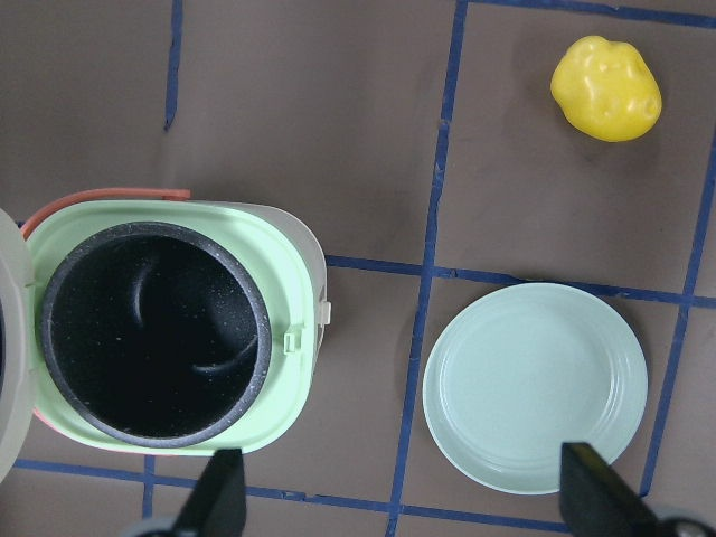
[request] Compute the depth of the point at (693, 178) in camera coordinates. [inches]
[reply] 17.9 in
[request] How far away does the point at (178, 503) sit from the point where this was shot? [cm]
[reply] 51.7 cm
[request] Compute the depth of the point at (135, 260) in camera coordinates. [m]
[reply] 0.378 m
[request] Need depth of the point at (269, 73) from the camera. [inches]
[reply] 17.9 in
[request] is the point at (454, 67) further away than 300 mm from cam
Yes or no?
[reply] Yes
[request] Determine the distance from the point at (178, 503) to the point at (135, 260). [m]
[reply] 0.281 m
